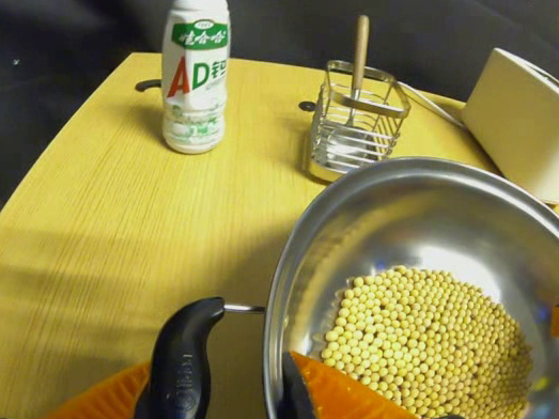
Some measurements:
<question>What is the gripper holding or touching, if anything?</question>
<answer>The rim of the metal bowl</answer>
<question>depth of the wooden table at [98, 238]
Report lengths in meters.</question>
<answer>roughly 0.230 m</answer>
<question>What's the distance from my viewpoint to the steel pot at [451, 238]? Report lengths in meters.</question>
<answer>roughly 0.246 m</answer>
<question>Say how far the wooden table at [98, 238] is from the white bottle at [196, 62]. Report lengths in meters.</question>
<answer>roughly 0.181 m</answer>
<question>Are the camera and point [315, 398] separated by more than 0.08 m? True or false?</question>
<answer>true</answer>
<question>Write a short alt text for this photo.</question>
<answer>Gripper with a metal bowl of soybean-like beans</answer>
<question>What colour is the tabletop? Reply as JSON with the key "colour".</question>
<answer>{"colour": "yellow"}</answer>
